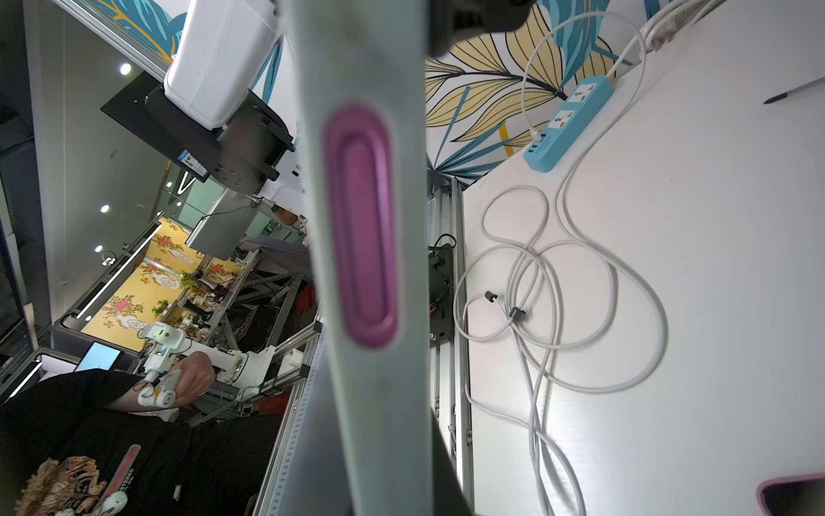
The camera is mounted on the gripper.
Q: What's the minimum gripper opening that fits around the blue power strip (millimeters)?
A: 52 mm wide.
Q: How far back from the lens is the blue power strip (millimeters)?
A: The depth is 468 mm.
